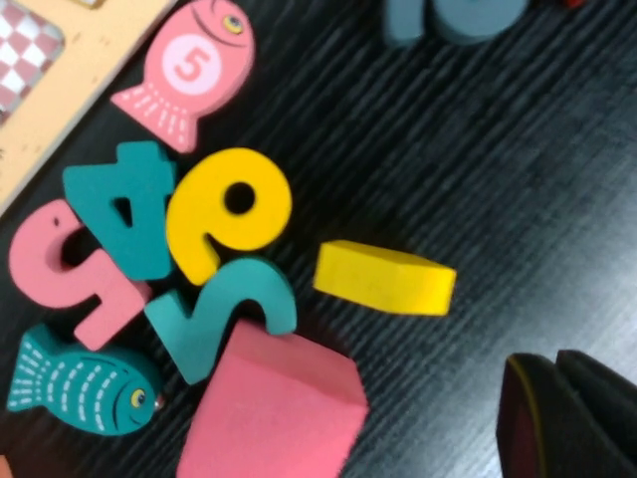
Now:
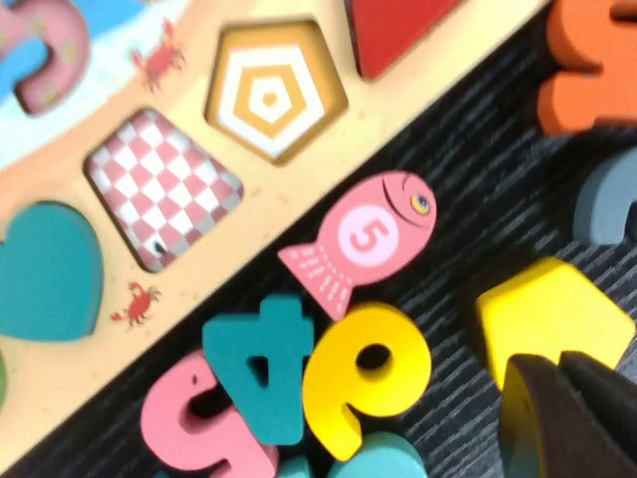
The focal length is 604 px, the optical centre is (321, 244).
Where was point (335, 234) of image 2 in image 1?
[160, 69]
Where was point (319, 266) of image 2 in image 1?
[153, 103]
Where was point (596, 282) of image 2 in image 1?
[414, 84]
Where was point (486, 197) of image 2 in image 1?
[303, 16]
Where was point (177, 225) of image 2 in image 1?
[9, 84]
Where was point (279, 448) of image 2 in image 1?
[148, 283]
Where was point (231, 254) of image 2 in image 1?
[65, 103]
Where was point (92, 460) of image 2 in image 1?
out of view
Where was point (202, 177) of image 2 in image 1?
[25, 33]
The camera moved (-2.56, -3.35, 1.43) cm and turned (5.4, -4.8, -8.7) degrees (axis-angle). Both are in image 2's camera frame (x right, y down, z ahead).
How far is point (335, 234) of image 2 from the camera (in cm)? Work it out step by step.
In image 1: (160, 69)
Lens distortion: small
Corrected for the turn = (160, 69) rotated by (-5.4, 4.8, 8.7) degrees = (239, 114)
Shift in y = 114 - 234 = -120 px
Pixels from centre = 114 - 244 = -130 px
Depth = (focal length * move down - pixels from centre * move ahead) / shift = (604 * (-3.35) - (-130) * 1.43) / (-120) = (-2023.4 - (-185.9)) / (-120) = -1837.5 / (-120) = 15.3 cm
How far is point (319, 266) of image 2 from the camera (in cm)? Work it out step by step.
In image 1: (153, 103)
Lens distortion: small
Corrected for the turn = (153, 103) rotated by (-5.4, 4.8, 8.7) degrees = (227, 145)
Shift in y = 145 - 266 = -121 px
Pixels from centre = 145 - 244 = -99 px
Depth = (focal length * move down - pixels from centre * move ahead) / shift = (604 * (-3.35) - (-99) * 1.43) / (-121) = (-2023.4 - (-141.57)) / (-121) = -1881.83 / (-121) = 15.6 cm
